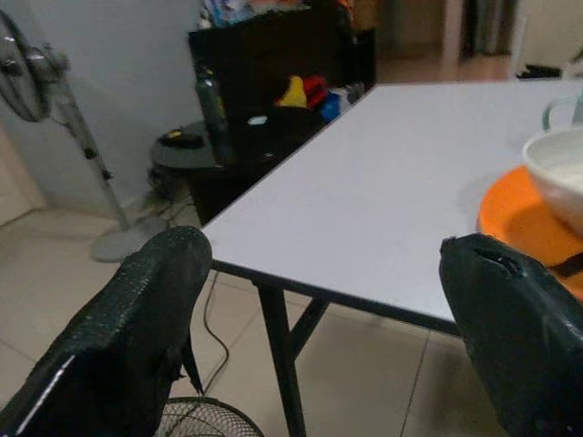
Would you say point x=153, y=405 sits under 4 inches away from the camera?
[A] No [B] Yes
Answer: B
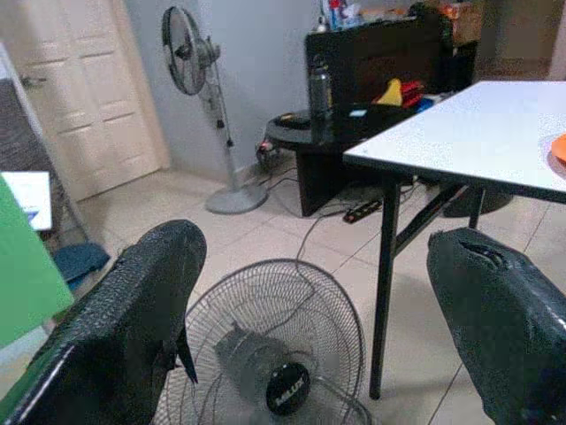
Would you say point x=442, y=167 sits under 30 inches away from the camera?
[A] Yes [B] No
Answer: A
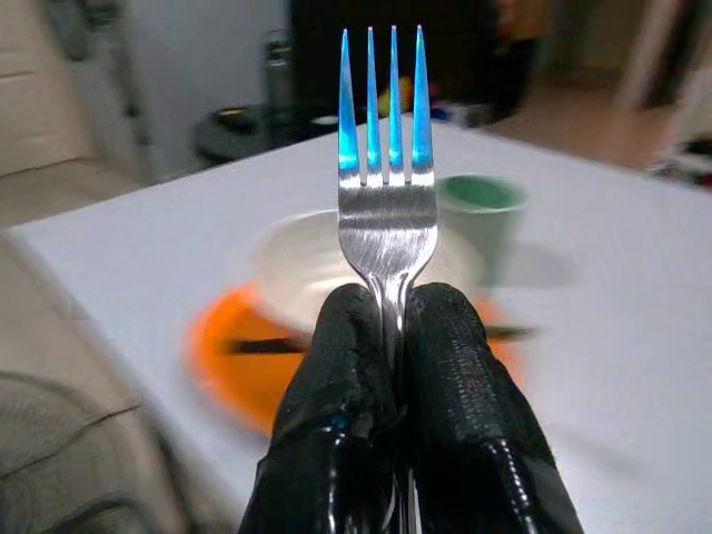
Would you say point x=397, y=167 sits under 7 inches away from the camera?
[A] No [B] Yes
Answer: B
